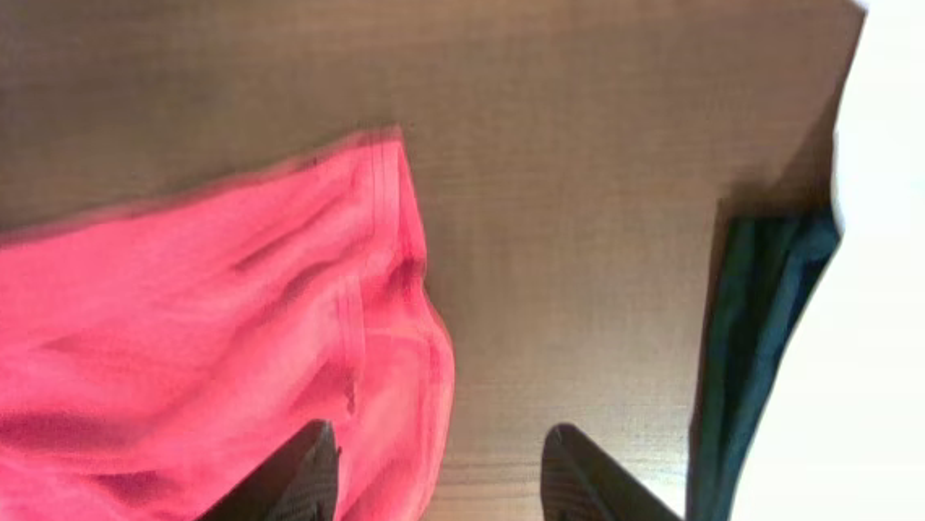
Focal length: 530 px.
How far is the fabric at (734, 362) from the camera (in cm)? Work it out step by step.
True span ≈ 16.1 cm
Endpoints: (688, 483), (790, 218)
Span in the image = sqrt((790 - 688)^2 + (483 - 218)^2) = 284 px
Distance = focal length * true span / span in the image = 530 * 16.1 / 284 = 30.0 cm
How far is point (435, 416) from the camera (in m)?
0.31
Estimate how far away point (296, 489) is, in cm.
7.1
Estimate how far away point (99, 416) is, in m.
0.32
